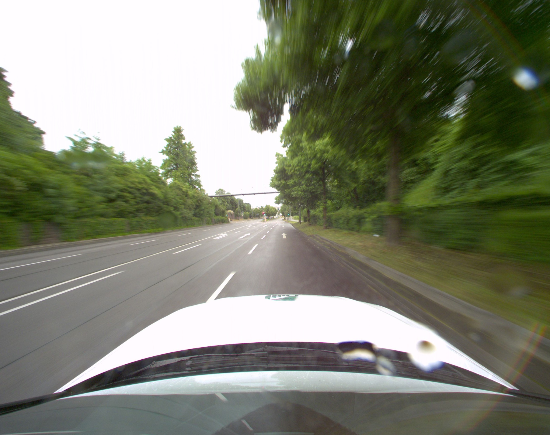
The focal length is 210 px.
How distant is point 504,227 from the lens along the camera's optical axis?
4035 mm

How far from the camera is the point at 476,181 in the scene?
1053cm

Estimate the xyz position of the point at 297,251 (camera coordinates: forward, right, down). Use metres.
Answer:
(9.27, 0.82, 1.57)

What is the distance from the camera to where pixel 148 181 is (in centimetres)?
2137

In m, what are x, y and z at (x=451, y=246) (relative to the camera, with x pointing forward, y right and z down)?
(5.22, 4.39, 0.76)

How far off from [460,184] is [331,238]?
314 inches

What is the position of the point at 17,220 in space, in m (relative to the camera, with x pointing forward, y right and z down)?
(10.39, -13.20, 0.21)

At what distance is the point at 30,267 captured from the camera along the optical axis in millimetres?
6832

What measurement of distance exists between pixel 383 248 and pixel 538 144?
9.05 m

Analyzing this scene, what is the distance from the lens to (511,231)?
3.83 meters

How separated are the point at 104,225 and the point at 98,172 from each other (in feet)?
18.2

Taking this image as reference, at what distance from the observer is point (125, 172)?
64.5 feet

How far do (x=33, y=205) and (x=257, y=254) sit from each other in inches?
475

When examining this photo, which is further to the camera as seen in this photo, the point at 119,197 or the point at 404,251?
the point at 119,197

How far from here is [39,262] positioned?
7672 millimetres

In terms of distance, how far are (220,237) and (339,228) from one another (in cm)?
930

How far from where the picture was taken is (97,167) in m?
17.0

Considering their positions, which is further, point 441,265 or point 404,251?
point 404,251

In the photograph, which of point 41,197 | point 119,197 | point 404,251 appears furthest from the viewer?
point 119,197

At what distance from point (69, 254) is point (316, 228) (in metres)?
15.7

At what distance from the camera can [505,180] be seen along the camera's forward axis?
9.36 m

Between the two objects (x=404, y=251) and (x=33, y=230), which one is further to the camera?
(x=33, y=230)

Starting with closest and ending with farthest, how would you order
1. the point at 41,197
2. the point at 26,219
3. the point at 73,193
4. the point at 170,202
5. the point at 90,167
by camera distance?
the point at 26,219 < the point at 41,197 < the point at 73,193 < the point at 90,167 < the point at 170,202
